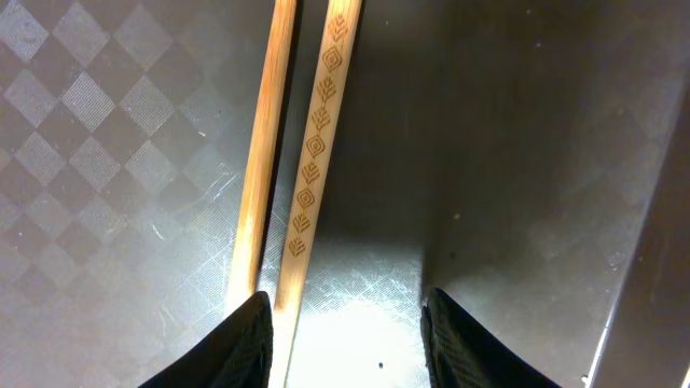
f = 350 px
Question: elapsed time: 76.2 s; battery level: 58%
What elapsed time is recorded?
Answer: 76.2 s

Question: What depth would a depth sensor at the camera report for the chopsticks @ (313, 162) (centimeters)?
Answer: 9.8 cm.

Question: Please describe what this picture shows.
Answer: Two slender wooden sticks, one of them decorated with a printed pattern, lie side by side on a dark, scuffed surface with a pair of black gripper fingers at the bottom edge.

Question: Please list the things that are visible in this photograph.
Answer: Two wooden sticks, black gripper fingers, a dark surface

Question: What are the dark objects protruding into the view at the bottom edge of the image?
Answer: Gripper fingers

